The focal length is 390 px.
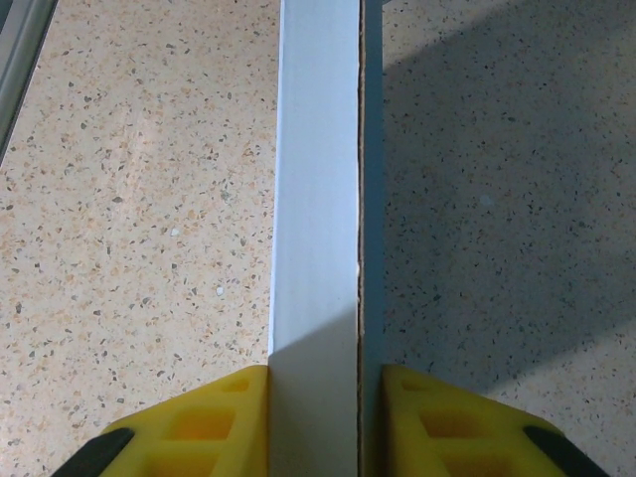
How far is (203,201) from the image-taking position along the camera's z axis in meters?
0.222

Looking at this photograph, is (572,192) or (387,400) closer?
(387,400)

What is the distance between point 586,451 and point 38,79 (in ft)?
1.278

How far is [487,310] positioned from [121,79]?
26.0 centimetres

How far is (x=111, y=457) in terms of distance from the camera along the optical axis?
5.6 centimetres

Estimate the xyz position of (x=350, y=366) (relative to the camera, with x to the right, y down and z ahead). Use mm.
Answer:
(6, 26, 81)

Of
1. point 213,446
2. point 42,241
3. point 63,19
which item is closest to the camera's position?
point 213,446

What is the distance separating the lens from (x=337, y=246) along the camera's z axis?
0.287 feet

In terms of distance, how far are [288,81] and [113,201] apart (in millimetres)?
158

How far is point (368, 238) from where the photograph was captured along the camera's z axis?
8.9cm

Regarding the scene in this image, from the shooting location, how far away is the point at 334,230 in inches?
3.48

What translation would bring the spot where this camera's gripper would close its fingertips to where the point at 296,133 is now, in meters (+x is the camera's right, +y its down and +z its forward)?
(-0.007, -0.061, 0.002)

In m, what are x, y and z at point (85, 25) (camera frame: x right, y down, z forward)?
(-0.139, -0.130, 0.230)

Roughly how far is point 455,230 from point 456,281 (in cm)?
3.2

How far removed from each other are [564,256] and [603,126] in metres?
0.105

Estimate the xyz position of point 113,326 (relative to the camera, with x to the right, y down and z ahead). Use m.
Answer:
(-0.108, 0.044, 0.203)

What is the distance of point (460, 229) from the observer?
24.5cm

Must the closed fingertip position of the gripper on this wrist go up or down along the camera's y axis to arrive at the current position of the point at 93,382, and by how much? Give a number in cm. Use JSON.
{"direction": "down", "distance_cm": 3.7}

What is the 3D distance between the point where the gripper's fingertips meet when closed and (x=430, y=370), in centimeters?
15.3

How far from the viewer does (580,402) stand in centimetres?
23.7

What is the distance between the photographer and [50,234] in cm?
20.6

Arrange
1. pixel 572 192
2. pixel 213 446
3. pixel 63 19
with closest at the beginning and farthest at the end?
pixel 213 446 < pixel 63 19 < pixel 572 192

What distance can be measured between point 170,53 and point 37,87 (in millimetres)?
77

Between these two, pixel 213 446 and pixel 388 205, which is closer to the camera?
pixel 213 446

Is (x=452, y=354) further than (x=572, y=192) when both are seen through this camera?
No

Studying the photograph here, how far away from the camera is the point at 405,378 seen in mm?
82

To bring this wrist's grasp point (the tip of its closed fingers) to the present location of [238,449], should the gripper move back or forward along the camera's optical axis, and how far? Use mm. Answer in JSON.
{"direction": "back", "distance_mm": 35}
